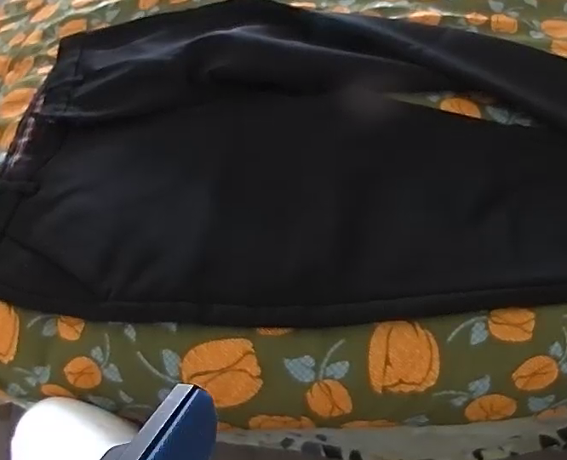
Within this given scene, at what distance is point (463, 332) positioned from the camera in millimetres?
320

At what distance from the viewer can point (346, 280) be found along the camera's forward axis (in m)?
0.346

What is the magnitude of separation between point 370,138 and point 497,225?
5.00 inches

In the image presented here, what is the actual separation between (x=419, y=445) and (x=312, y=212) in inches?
9.41

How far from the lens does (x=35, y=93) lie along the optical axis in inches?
21.83

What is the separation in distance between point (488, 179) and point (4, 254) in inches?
15.94

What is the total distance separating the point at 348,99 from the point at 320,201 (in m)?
0.113

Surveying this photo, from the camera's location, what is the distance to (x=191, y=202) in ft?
1.312

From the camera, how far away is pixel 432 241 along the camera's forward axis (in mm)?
356

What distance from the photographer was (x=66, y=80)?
1.770 feet

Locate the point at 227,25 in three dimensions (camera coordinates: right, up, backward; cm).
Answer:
(-7.2, 22.6, -55.9)

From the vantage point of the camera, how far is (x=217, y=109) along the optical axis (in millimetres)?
463

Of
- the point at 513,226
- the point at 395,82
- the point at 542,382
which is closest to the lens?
the point at 542,382

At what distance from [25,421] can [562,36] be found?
66.2 centimetres

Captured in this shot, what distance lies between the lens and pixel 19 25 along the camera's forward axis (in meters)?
0.698

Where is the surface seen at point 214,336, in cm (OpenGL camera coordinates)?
(-4.8, -7.0, -34.7)

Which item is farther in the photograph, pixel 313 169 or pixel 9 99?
pixel 9 99

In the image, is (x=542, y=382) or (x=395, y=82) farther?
(x=395, y=82)

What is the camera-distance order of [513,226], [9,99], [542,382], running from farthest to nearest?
1. [9,99]
2. [513,226]
3. [542,382]

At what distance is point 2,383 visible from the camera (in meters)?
0.368

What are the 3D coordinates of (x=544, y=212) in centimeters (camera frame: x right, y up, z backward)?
(19.6, 1.4, -36.2)

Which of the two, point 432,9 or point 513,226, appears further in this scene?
point 432,9

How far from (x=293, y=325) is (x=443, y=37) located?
32.8 cm
